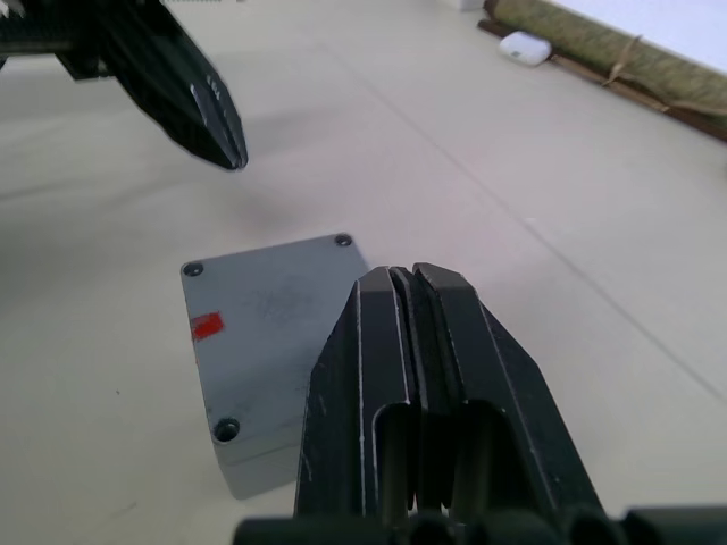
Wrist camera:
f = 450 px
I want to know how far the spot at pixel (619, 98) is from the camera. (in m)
0.468 m or so.
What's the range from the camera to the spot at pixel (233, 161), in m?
I'd say 0.175 m.
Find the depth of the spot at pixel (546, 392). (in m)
Somewhere near 0.063 m.
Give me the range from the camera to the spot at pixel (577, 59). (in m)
Its depth is about 0.500 m.
